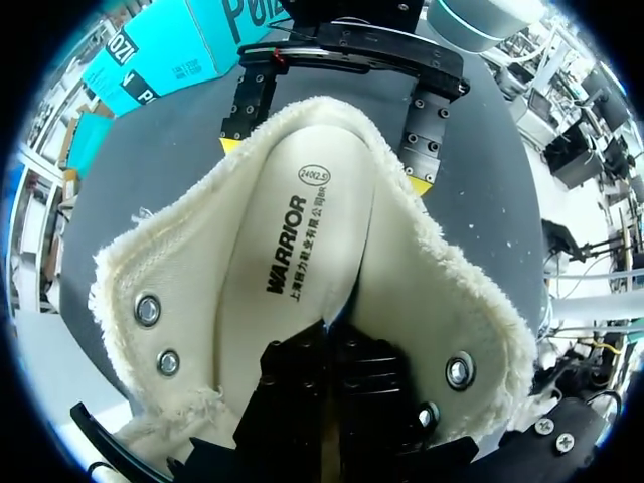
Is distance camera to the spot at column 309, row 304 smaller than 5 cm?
No.
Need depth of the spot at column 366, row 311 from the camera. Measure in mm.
~104 mm.
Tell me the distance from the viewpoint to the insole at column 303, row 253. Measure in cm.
~11.1 cm.
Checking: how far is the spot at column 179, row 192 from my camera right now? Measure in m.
~0.141 m.
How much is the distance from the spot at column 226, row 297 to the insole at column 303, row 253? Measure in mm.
~49 mm.
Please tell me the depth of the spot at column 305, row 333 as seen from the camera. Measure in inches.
~3.7 in.
